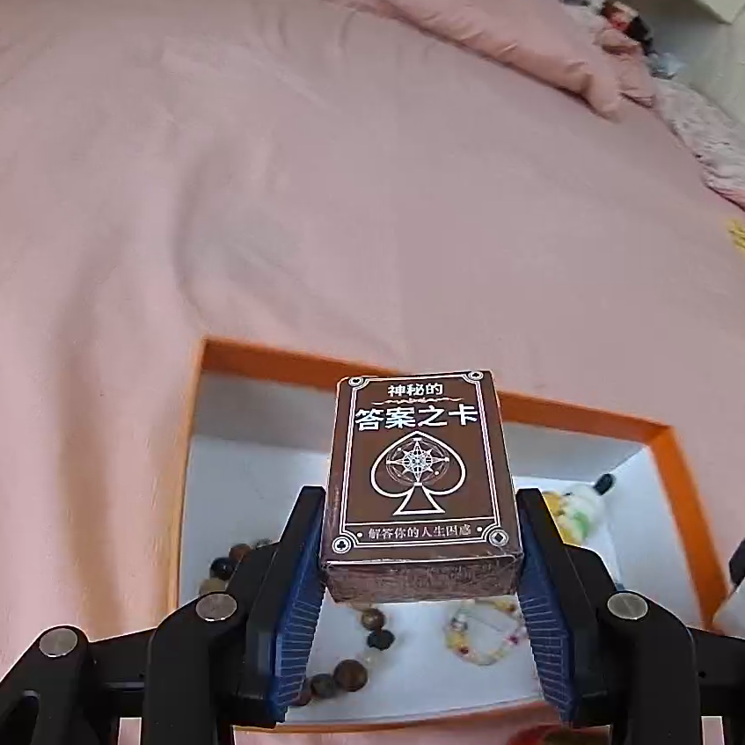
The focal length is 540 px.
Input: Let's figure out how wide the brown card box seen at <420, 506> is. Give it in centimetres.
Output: 4 centimeters
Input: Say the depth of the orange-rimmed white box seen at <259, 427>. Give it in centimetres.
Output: 22 centimeters
